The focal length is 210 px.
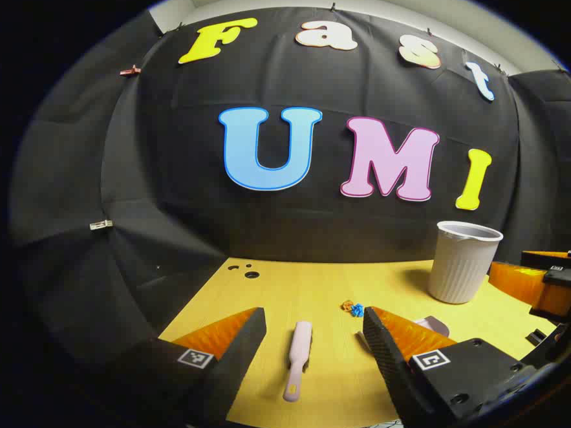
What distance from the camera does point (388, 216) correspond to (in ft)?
2.152

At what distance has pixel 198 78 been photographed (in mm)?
543

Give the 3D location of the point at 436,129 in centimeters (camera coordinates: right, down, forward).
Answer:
(51.9, -34.7, 52.8)

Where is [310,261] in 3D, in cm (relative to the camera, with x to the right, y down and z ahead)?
(8.9, 20.1, 74.7)

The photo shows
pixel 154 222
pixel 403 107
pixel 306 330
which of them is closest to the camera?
pixel 306 330

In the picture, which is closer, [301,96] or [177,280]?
[301,96]

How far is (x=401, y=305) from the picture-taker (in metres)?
0.450

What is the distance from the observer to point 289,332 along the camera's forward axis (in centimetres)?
39.3

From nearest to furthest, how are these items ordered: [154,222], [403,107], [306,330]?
[306,330] → [403,107] → [154,222]

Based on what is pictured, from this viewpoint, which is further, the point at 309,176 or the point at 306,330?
the point at 309,176

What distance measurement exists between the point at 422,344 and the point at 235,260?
76.1 cm

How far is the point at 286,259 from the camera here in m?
0.748

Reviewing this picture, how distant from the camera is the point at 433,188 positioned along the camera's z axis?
1.964 feet

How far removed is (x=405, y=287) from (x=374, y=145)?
0.528m

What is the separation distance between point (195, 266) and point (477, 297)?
103.5 cm

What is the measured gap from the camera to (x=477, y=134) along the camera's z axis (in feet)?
1.638

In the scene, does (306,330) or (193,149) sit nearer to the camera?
(306,330)

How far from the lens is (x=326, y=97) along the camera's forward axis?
54.6 centimetres

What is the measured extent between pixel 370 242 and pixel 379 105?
55.0cm

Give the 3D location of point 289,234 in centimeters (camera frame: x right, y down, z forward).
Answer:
(1.3, 8.0, 70.9)

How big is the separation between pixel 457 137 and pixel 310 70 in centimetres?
59.9

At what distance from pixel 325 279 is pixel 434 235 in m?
0.476

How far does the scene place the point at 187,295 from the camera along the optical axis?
644mm
